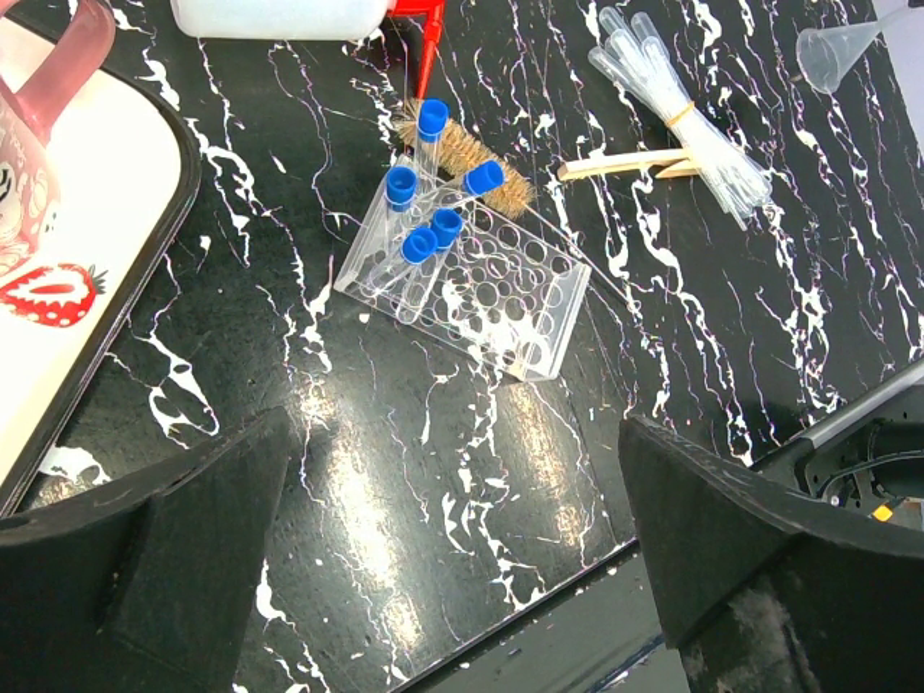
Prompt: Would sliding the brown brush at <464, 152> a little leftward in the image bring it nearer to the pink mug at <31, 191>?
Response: yes

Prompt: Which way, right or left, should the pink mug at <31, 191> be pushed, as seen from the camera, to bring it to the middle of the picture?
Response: right

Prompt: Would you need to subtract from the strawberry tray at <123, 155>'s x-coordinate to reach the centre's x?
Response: no

